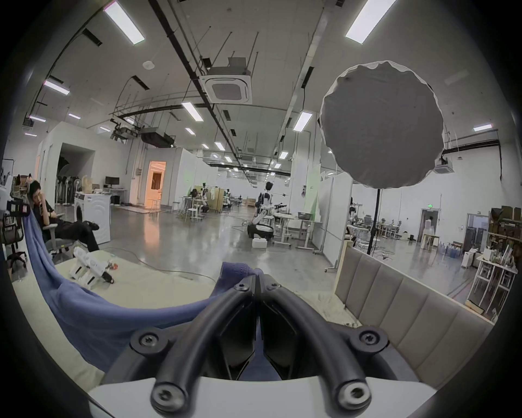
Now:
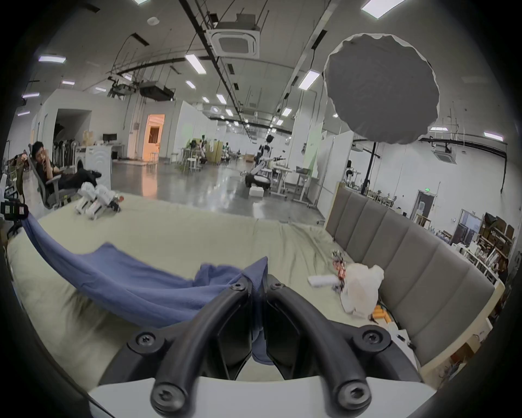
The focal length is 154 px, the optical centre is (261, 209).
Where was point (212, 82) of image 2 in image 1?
[210, 129]
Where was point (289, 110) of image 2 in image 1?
[286, 153]
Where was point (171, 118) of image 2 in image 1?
[172, 165]
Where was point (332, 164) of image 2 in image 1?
[334, 205]
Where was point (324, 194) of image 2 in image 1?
[329, 239]
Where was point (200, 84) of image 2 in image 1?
[199, 131]
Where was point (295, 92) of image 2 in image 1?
[290, 134]
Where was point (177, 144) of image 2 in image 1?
[178, 192]
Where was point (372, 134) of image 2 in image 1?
[376, 182]
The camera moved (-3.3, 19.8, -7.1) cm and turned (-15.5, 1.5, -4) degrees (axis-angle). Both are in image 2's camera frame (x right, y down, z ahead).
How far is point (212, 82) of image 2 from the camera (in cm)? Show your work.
Same point in image 1: (210, 129)
Lens distortion: too large to triangulate
Depth by eye ≈ 513.0 cm
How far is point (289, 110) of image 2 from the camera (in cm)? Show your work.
Same point in image 1: (286, 153)
Lens distortion: too large to triangulate
Depth by eye ≈ 582.4 cm
